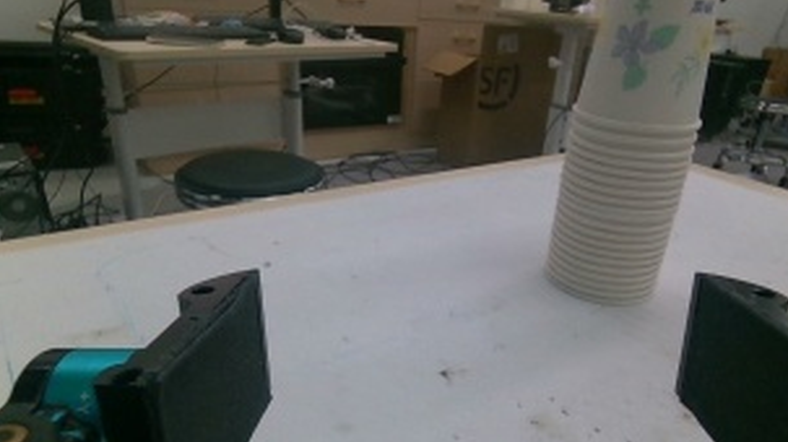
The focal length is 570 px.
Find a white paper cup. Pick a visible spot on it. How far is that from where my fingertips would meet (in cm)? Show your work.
Where the fingertips would meet: pixel (472, 335), depth ≈ 11.4 cm
White paper cup: pixel (656, 35), depth ≈ 28.4 cm
Forward = object depth - fingertip depth = 28.4 - 11.4 = 17.0 cm
Right of the fingertips ≈ 10.8 cm
Down from the fingertips ≈ -14.1 cm
Total distance = √(forward² + right² + down²) = √(17.0² + 10.8² + (-14.1)²) = 24.6 cm
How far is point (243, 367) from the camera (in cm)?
9.4
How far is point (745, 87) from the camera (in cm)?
344.8
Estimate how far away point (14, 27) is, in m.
2.189
